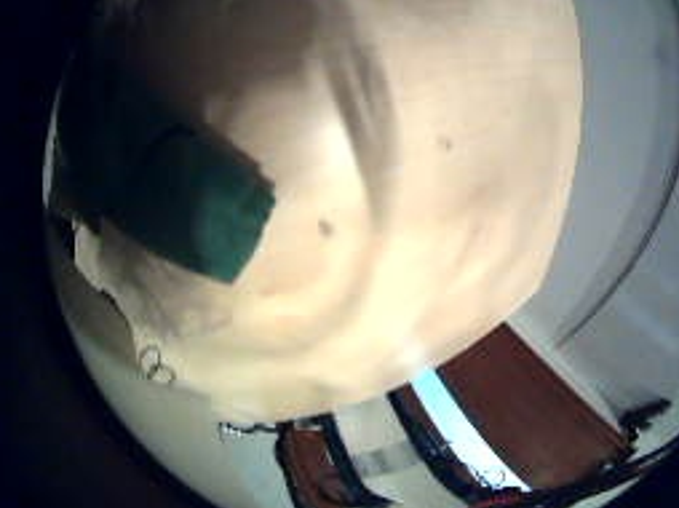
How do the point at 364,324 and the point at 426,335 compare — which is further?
the point at 426,335

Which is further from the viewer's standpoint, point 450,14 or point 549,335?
point 549,335

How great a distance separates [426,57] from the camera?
43 millimetres

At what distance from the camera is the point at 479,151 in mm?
69

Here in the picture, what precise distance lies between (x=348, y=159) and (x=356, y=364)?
16.8 cm

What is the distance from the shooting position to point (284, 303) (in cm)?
10.8

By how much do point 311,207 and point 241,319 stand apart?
0.08m

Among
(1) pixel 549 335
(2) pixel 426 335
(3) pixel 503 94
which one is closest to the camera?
(3) pixel 503 94

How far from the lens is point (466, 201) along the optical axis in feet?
0.28

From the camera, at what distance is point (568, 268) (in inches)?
19.40

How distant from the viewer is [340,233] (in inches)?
3.40

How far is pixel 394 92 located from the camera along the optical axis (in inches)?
2.05

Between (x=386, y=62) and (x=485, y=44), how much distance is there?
0.165 ft

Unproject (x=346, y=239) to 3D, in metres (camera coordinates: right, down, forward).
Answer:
(0.003, -0.006, 0.089)

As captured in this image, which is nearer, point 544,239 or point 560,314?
point 544,239

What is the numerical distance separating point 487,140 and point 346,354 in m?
0.17

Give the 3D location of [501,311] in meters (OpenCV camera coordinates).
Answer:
(0.193, 0.089, 0.206)

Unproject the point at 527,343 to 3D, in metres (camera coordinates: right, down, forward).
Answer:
(1.039, 0.652, 0.862)

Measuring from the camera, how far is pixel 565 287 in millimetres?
542

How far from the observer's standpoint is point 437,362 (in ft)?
0.78

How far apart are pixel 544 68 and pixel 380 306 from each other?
0.583 ft

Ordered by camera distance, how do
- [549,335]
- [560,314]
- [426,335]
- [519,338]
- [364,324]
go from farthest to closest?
[519,338] > [549,335] > [560,314] > [426,335] > [364,324]

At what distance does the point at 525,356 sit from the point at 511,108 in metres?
1.46
